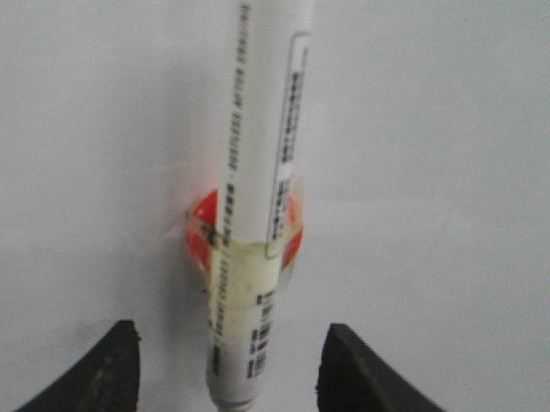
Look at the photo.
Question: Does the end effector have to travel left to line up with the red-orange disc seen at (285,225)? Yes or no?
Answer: No.

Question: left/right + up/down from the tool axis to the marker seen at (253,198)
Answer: 0.4 cm to the right / 4.1 cm up.

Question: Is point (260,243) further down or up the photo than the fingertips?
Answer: Up.

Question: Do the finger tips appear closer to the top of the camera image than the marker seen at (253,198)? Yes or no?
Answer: No.

